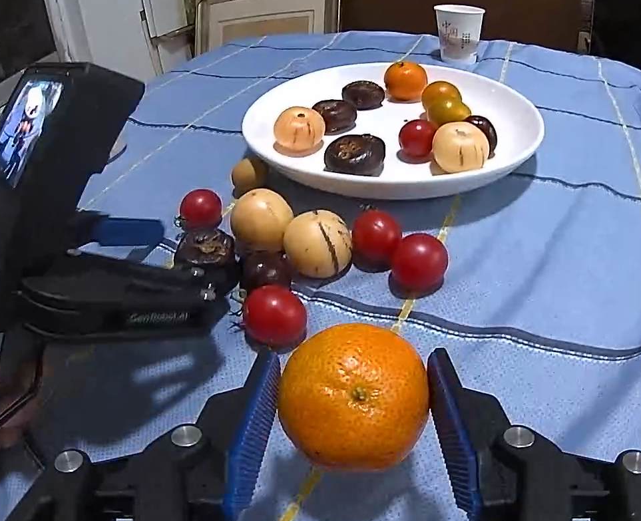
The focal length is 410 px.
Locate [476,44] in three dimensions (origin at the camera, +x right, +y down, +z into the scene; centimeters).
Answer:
(21.8, -31.0, 49.5)

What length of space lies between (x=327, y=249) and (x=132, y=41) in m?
1.560

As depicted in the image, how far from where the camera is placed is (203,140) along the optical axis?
404mm

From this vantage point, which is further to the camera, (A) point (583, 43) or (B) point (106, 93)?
(A) point (583, 43)

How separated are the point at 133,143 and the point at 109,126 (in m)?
0.349

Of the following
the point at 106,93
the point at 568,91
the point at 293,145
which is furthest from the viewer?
the point at 568,91

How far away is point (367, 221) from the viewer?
0.757ft

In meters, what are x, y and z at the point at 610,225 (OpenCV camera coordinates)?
(0.203, -0.025, 0.236)

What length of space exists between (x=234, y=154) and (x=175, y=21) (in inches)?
59.17

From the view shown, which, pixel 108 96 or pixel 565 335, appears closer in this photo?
pixel 108 96

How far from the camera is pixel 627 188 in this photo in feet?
0.862

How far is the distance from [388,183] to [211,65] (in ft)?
1.749

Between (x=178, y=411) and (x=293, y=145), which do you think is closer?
(x=178, y=411)

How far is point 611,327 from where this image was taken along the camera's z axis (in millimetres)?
178

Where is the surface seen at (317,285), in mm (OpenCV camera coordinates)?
(-2, 14, 233)

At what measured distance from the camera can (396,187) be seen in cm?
24.1

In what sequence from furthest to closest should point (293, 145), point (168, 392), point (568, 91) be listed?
1. point (568, 91)
2. point (293, 145)
3. point (168, 392)

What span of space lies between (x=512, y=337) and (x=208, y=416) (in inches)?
6.23

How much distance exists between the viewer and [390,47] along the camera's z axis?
0.600 metres

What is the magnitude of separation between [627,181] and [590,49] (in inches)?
43.12

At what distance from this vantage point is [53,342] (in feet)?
0.415

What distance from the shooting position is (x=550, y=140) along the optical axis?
1.083 feet

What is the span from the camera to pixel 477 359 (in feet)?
0.599
